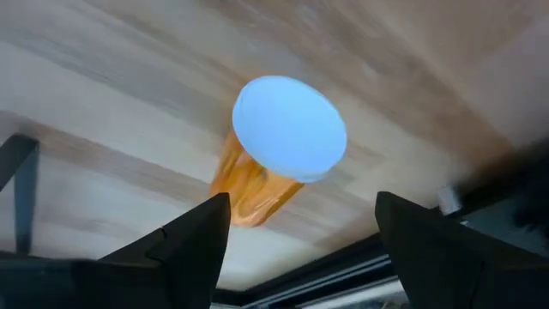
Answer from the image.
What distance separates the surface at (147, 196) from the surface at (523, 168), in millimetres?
Around 232 mm.
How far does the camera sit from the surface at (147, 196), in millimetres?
About 186 mm from the camera.
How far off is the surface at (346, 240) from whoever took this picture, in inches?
9.5 in or so.
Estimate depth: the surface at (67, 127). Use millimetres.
The depth is 137 mm.
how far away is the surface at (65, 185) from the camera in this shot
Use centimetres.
I'd estimate 17.8 cm.
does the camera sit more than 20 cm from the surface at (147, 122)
No
